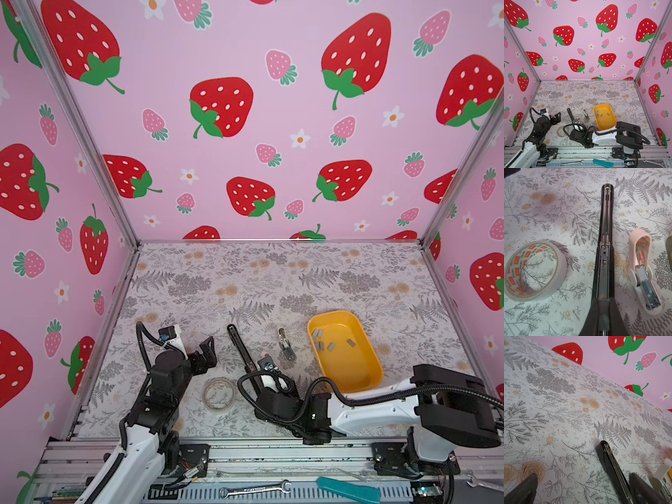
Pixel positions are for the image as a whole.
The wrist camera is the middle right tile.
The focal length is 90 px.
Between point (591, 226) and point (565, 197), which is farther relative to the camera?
point (565, 197)

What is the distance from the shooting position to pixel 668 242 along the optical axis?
143 mm

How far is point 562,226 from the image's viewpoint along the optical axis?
0.713 ft

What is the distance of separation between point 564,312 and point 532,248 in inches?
4.60

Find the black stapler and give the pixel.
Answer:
(606, 226)

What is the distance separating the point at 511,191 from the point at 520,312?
0.977 ft

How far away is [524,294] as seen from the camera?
0.544ft

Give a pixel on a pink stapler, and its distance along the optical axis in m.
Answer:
[642,270], 0.124 m

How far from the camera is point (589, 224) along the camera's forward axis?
0.205 metres

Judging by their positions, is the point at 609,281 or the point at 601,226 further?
the point at 601,226

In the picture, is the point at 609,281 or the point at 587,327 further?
the point at 609,281

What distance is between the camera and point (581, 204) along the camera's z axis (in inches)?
9.13

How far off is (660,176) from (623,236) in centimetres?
21.0

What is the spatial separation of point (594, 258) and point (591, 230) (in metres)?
0.060

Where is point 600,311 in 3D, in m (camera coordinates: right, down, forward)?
(0.011, 0.047, 0.081)

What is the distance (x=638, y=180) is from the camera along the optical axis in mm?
229

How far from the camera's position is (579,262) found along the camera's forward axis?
0.177 metres

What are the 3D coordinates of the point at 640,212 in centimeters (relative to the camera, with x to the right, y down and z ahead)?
(11.5, -8.1, 19.0)

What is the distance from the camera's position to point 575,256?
0.600 ft
